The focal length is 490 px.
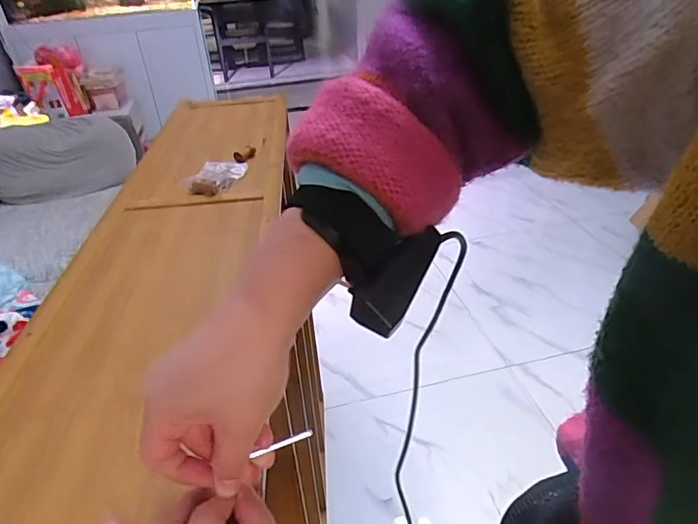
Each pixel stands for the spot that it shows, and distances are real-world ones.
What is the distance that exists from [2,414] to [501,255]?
75.88 inches

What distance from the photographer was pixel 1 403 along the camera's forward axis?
14.62 inches

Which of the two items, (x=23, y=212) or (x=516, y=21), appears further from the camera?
(x=23, y=212)

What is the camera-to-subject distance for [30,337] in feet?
1.402

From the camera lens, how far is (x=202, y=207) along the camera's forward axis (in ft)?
2.084

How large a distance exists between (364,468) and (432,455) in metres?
0.230

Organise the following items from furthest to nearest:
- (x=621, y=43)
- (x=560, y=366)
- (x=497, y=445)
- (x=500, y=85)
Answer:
(x=560, y=366)
(x=497, y=445)
(x=500, y=85)
(x=621, y=43)

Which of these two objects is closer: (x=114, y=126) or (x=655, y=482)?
(x=655, y=482)

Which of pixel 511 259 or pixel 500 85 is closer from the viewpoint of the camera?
pixel 500 85

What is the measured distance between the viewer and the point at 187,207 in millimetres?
635

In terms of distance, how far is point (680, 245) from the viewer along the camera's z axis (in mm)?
224

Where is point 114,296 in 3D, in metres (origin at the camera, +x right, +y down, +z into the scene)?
(-0.232, 0.034, 0.483)

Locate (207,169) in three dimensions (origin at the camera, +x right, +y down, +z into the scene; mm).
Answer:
(-206, -135, 709)

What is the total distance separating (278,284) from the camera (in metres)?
0.257

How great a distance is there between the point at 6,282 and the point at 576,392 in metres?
1.781

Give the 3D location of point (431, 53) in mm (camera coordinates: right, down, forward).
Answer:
(42, -107, 252)

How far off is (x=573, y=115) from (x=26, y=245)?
178.3 centimetres

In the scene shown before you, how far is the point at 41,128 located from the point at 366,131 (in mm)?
2038

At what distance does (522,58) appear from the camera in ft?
0.802

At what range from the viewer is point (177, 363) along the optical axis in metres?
0.257

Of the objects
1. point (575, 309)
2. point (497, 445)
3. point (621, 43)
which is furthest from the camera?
point (575, 309)

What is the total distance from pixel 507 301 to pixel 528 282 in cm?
15.0

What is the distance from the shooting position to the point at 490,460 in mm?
1390
